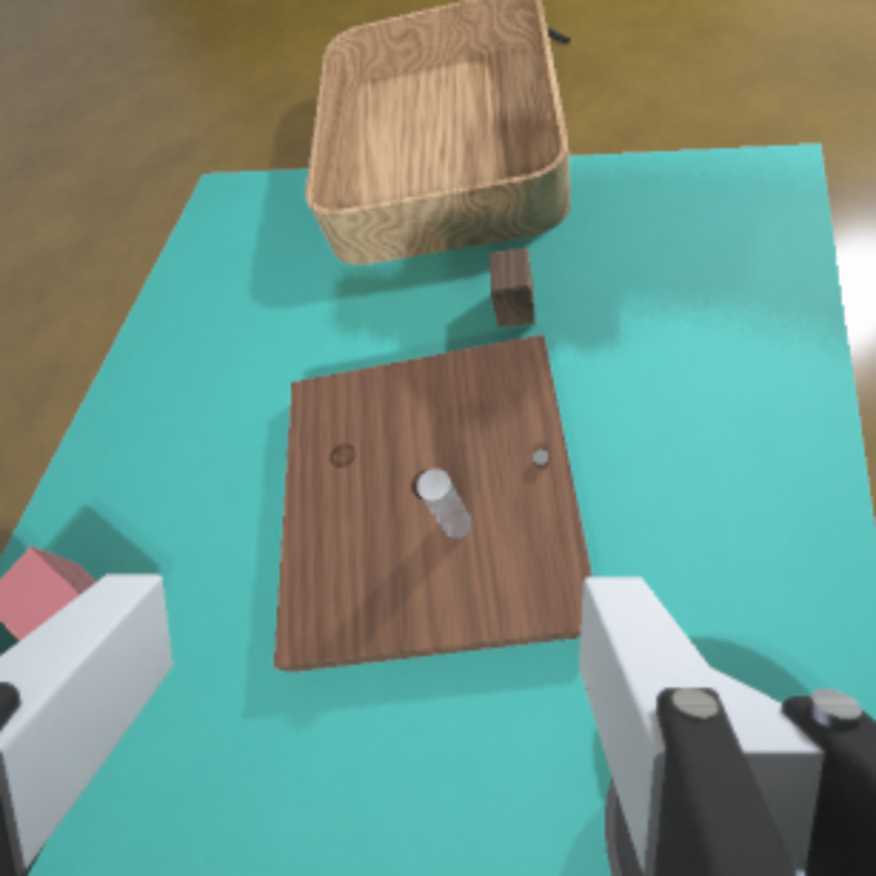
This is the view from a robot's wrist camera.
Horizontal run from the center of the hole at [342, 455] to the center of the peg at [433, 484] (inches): 2.6
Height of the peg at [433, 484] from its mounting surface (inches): 1.7
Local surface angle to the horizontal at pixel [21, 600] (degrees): 0
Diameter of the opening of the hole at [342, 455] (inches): 0.5
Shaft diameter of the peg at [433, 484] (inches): 0.5
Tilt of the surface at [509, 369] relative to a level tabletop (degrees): 0
